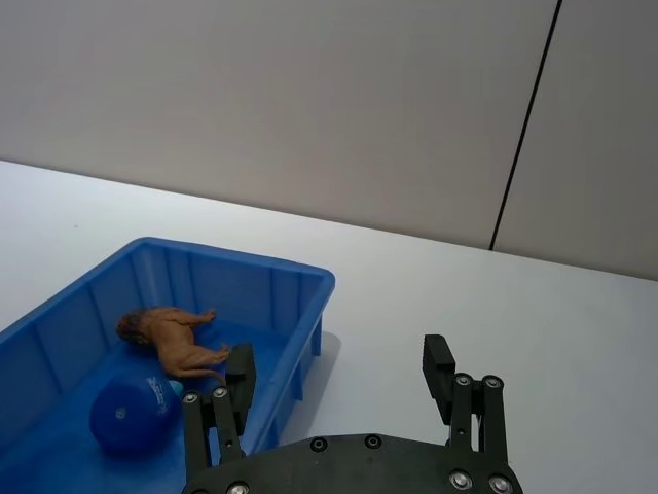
the blue toy seen at (128, 411) z-depth - 24.2 centimetres.
depth reading for the box seen at (304, 278) - 31.4 centimetres.
the point at (553, 427) vs the point at (442, 177) closest - The point at (553, 427).
real distance the point at (567, 163) to the box seen at (304, 278) - 32.8 centimetres.
depth at the point at (567, 163) - 44.0 centimetres.
direct distance the blue toy seen at (128, 411)–the point at (331, 121) - 37.9 centimetres.
the point at (70, 329) range from camera - 28.2 centimetres.
camera-to-point at (78, 242) distance - 47.6 centimetres.
